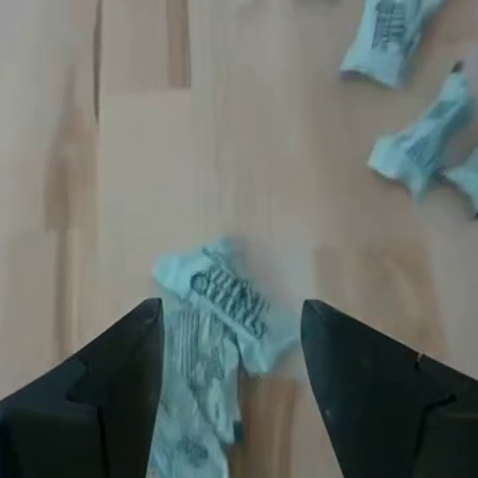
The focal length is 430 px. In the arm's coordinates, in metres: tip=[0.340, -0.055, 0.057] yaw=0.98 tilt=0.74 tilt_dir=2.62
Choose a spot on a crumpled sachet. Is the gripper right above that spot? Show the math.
Crumpled sachet: pixel (211, 331)
Spot straight below the gripper: (233, 346)
Gap right in the picture ≈ -0.007 m
Gap up in the picture ≈ 0.005 m
Picture right, in the arm's axes = (cos(yaw), sin(yaw)) = (cos(0.98), sin(0.98)) = (0.557, 0.830)
Picture up, in the arm's axes = (-sin(yaw), cos(yaw)) = (-0.830, 0.557)
Move = gap right × picture right + gap up × picture up = -0.007 × (0.557, 0.830) + 0.005 × (-0.830, 0.557) = (-0.008, -0.003) m
Target = tip + move = (0.340, -0.055) + (-0.008, -0.003) = (0.332, -0.058) m
Length of the move = √((-0.008)² + (-0.003)²) = 0.009 m
Lined up (within 0.02 m)? 0.009 < 0.02, so yes
